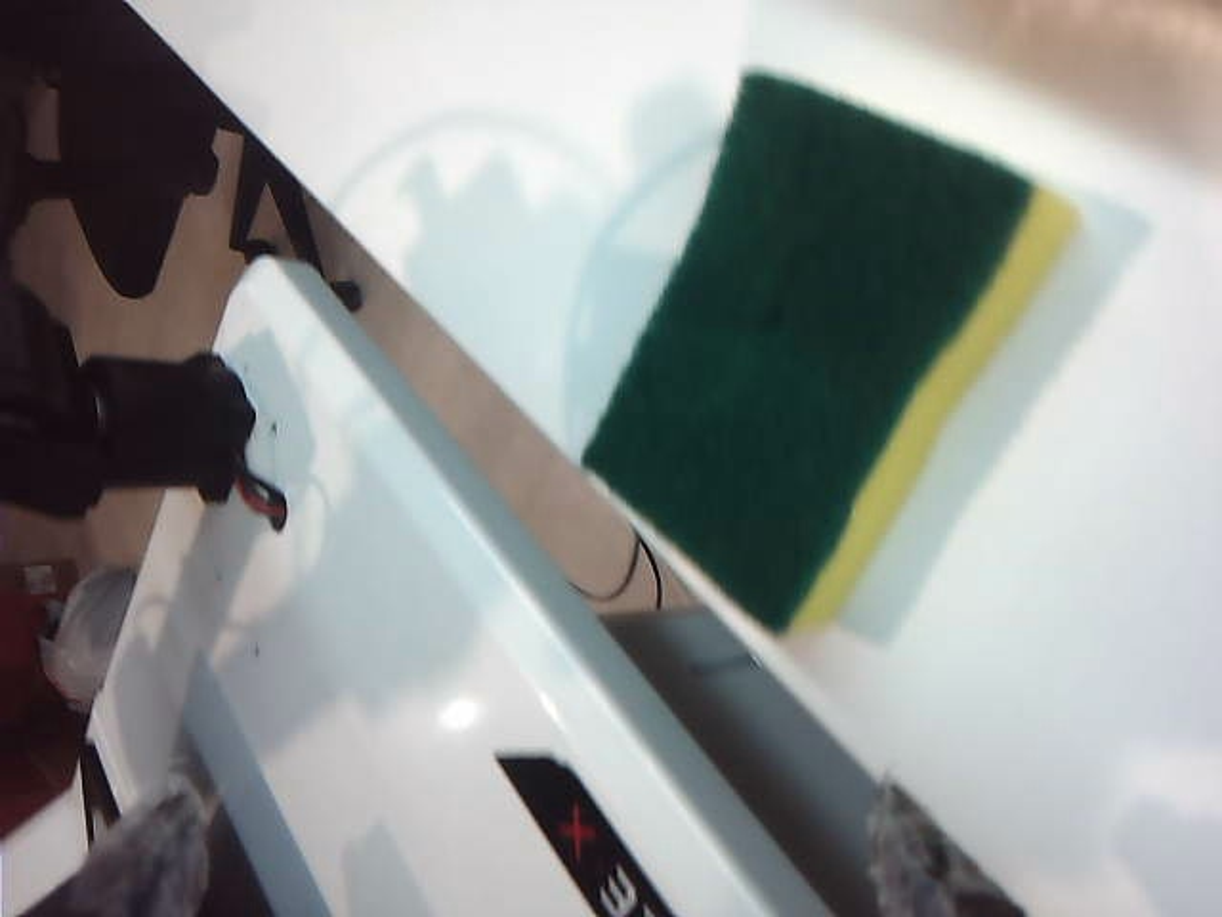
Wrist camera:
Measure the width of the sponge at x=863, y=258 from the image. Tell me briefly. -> About 69 mm across.
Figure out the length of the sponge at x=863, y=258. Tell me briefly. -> Estimated 100 mm.
